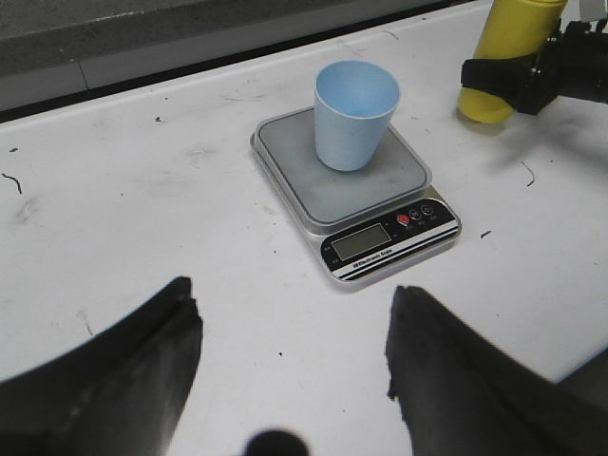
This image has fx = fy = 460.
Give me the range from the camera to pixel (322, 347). About 38.8 cm.
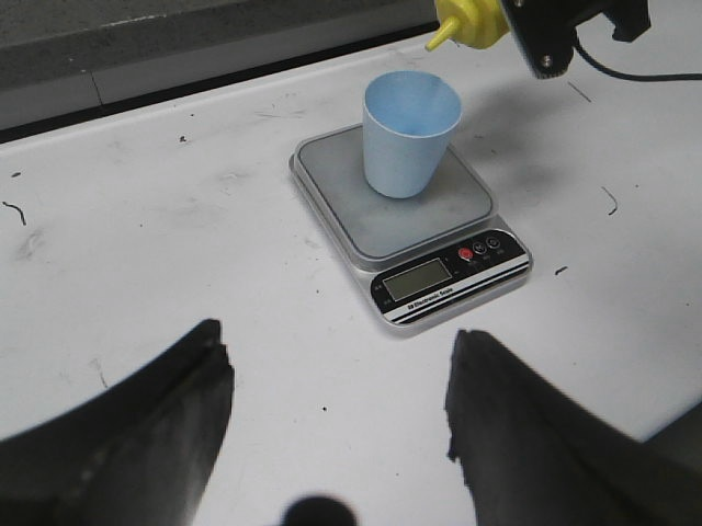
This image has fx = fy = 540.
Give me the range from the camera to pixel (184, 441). About 9.2 cm.
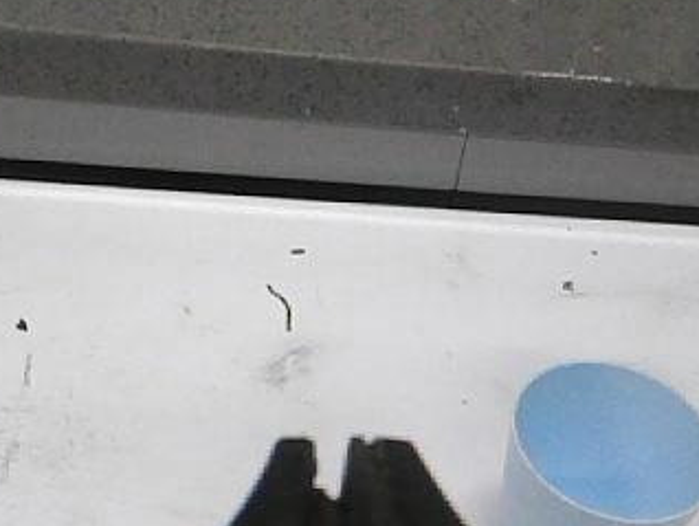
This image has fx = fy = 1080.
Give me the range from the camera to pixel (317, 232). About 59.5 cm.
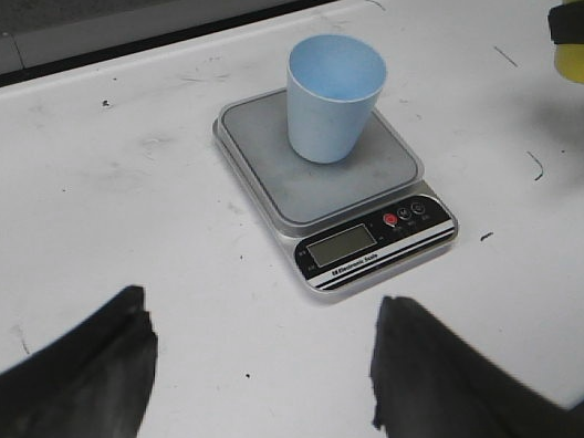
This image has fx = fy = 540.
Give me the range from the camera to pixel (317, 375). About 39.0 cm.
